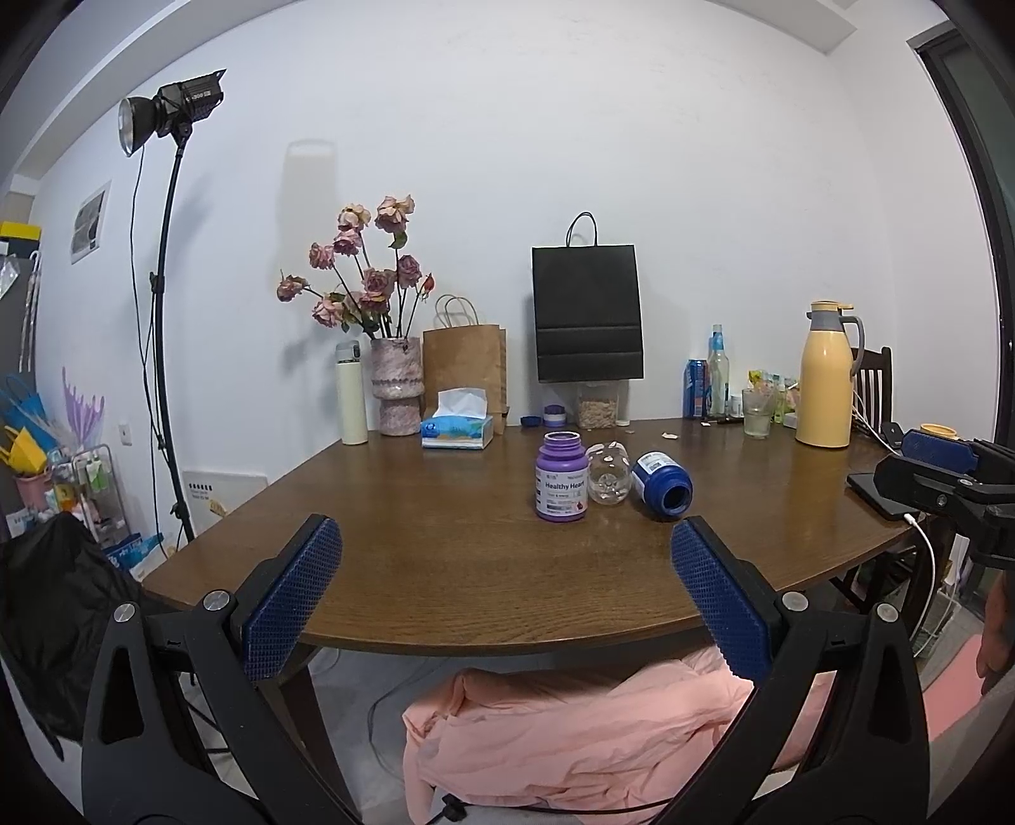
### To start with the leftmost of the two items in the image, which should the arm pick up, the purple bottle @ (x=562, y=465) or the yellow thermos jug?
the purple bottle

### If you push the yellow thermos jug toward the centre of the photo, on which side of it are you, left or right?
right

